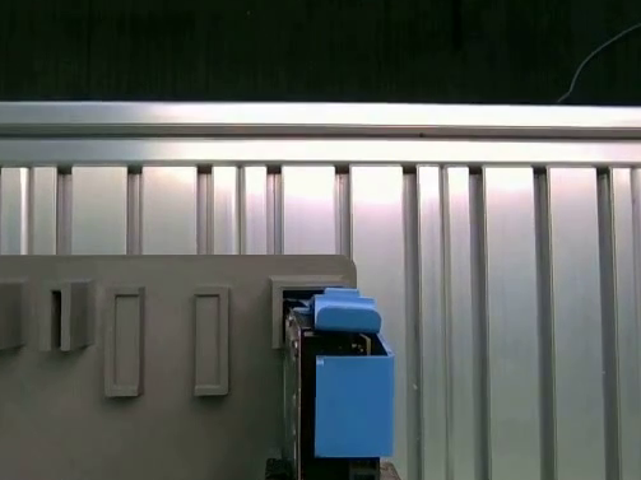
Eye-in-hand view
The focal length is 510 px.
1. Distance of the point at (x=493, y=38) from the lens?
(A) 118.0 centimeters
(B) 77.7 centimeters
(A) 118.0 centimeters
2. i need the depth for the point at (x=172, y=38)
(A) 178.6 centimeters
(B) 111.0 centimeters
(B) 111.0 centimeters
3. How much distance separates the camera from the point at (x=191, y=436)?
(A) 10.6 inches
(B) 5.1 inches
(A) 10.6 inches
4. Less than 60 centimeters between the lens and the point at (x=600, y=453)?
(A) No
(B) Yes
(B) Yes
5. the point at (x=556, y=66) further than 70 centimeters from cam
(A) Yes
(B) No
(A) Yes
